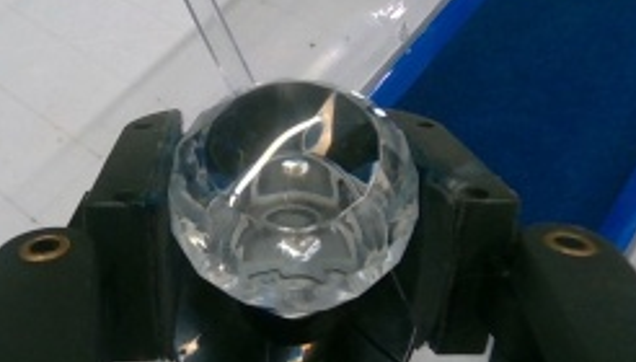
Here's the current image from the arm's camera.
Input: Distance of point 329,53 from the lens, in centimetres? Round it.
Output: 21 centimetres
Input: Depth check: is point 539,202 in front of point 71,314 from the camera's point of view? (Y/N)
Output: N
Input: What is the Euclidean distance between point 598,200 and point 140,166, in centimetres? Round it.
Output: 13 centimetres
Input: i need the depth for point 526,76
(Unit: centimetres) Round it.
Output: 18 centimetres
